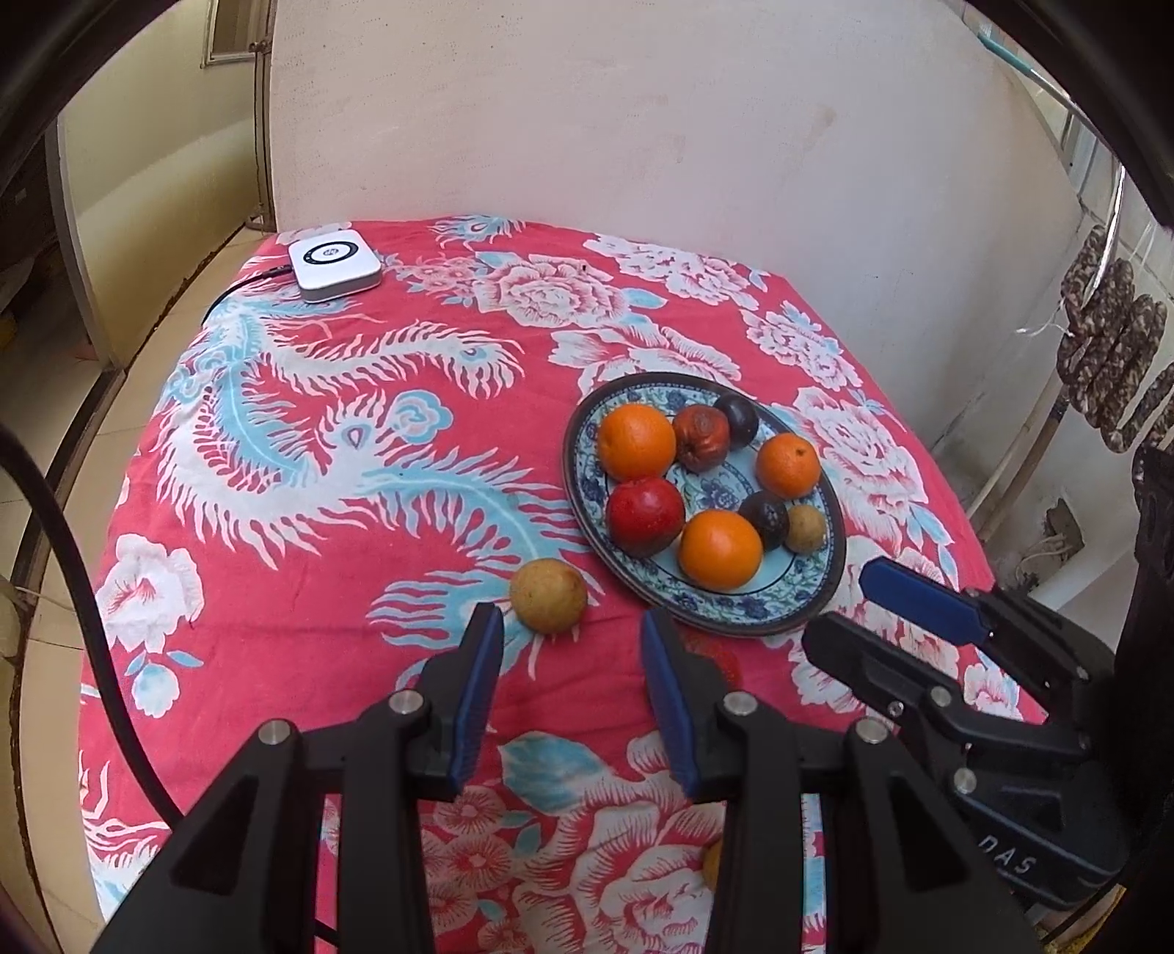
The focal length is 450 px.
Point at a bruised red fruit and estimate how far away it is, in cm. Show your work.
Location: (646, 511)
Endpoints: (606, 525), (685, 509)
Span in pixels = sqrt((685 - 606)**2 + (525 - 509)**2) = 81 px
Physical span ~ 3.0 cm
Distance from the camera = focal length * physical span / span in pixels = 450 * 3.0 / 81 = 16.7 cm
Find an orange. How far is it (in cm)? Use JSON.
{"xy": [719, 555], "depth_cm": 16.0}
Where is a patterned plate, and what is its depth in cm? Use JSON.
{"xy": [789, 588], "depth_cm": 18.3}
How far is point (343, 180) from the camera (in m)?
0.283
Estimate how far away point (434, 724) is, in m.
0.074
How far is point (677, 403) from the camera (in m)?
0.239
